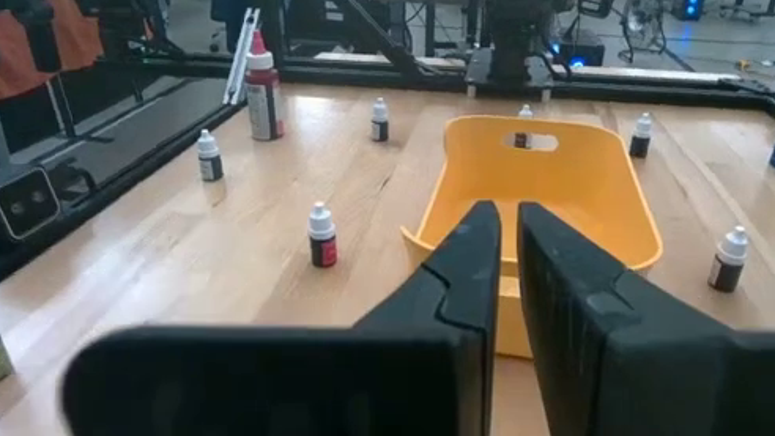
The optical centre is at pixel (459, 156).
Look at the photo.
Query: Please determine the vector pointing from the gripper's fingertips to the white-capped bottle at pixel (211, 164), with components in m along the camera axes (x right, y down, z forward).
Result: [-0.242, -0.008, 0.376]
